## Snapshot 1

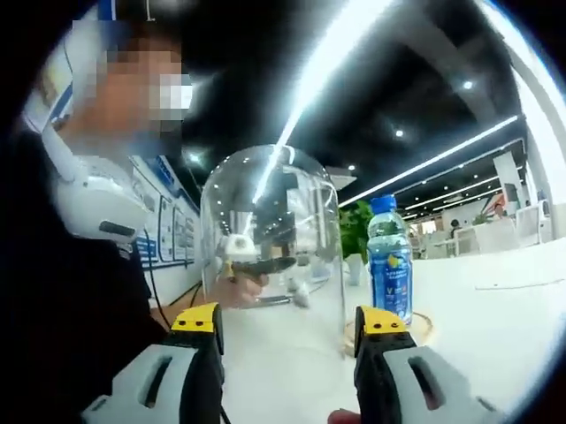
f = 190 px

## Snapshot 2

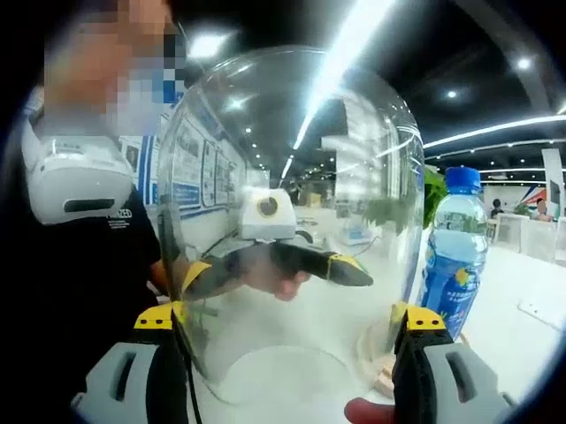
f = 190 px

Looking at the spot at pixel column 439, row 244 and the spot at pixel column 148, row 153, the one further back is the spot at pixel column 148, row 153.
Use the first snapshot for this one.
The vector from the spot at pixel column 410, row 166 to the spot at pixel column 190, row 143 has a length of 4.64 meters.
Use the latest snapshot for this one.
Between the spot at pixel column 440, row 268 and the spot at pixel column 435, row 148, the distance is 5.00 meters.
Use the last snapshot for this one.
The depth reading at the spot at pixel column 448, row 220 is 0.12 meters.
